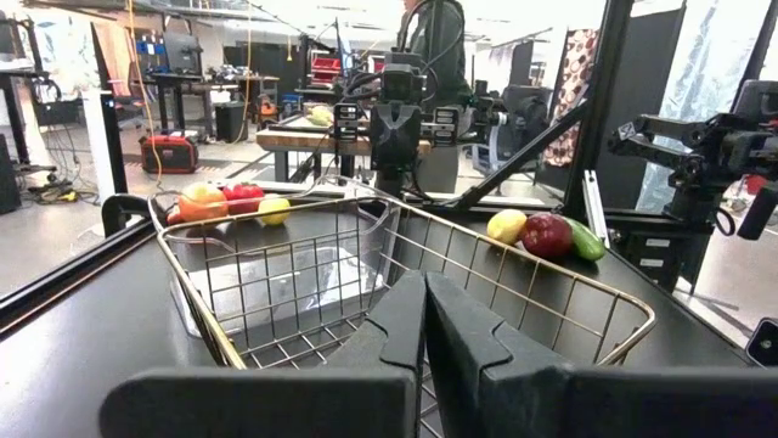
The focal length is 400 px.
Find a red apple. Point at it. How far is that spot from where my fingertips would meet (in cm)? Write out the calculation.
Where the fingertips would meet: at (428, 291), depth ≈ 11.0 cm
Red apple: at (547, 237), depth ≈ 57.2 cm
Forward = object depth − fingertip depth = 57.2 − 11.0 = 46.2 cm
Right of the fingertips ≈ 21.7 cm
Down from the fingertips ≈ 0.3 cm
Total distance = √(forward² + right² + down²) = √(46.2² + 21.7² + 0.3²) = 51.0 cm
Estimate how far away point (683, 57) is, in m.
2.758
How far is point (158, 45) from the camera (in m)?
4.090
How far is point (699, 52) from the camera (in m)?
2.581
